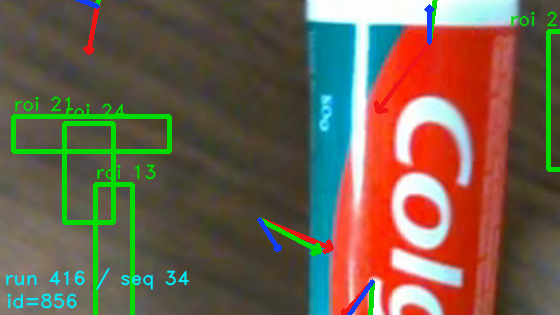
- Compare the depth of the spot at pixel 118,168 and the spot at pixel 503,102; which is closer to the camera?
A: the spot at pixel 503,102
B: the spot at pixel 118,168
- A
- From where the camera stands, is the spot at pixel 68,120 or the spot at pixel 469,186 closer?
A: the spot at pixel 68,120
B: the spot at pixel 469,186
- B
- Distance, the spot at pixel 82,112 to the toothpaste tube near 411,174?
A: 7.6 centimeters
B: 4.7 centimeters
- B
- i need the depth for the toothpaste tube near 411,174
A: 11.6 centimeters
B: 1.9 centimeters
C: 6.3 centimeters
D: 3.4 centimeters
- C
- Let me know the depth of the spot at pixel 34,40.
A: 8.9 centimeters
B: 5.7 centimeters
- A
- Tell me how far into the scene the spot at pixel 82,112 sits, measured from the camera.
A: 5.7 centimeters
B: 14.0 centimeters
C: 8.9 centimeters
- C
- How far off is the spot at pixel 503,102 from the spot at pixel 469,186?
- 0.9 centimeters
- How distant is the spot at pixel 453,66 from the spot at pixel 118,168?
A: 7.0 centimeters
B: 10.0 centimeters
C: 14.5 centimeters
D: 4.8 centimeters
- D
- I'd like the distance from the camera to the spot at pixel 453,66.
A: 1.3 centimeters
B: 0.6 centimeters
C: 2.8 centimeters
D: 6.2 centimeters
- D
